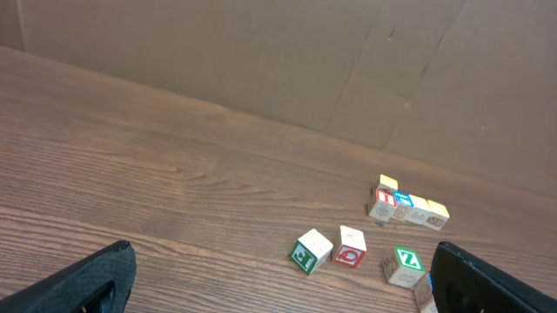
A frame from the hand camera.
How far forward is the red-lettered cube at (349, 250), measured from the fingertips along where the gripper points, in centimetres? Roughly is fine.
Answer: 17cm
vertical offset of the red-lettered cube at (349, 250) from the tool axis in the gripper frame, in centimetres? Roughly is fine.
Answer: 16cm down
